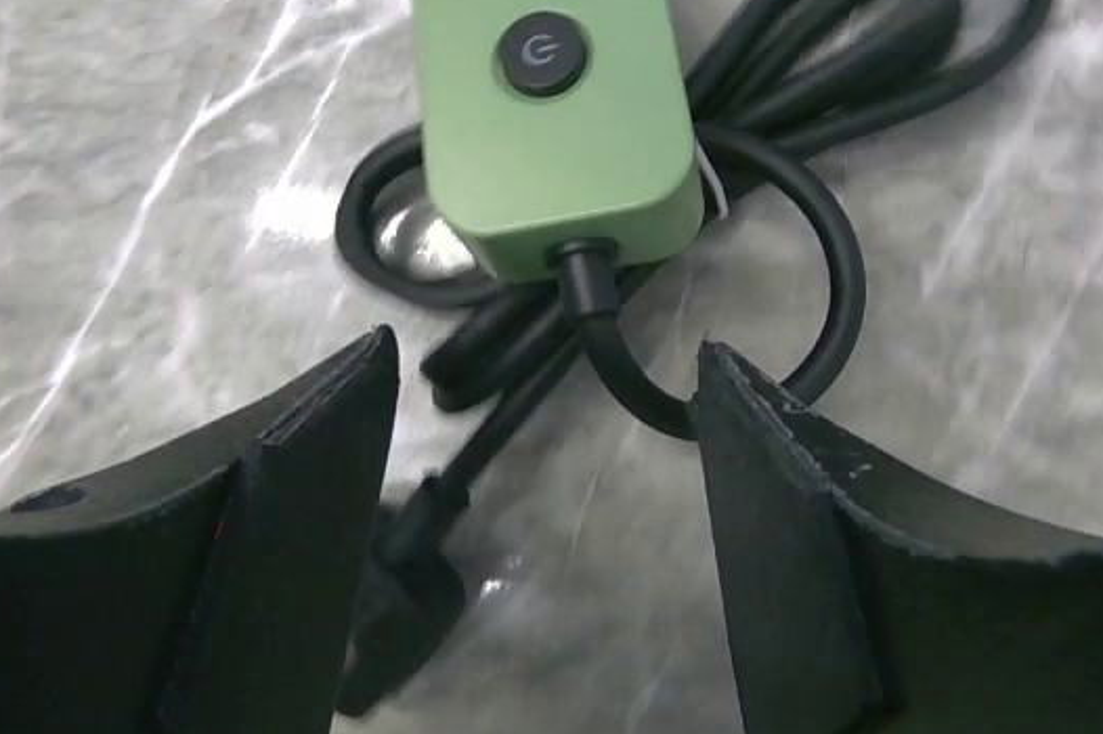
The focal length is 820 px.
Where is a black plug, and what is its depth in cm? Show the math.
Position in the image: (409, 598)
Edge pixels: (387, 696), (441, 487)
Size in pixels = sqrt((441 - 387)**2 + (696 - 487)**2) = 216 px
Physical size ~ 4.3 cm
Distance = focal length * physical size / size in pixels = 820 * 4.3 / 216 = 16.3 cm
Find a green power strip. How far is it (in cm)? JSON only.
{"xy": [550, 80], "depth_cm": 14.3}
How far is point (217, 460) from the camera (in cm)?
8.7
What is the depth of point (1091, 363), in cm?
18.4
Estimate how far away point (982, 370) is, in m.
0.186
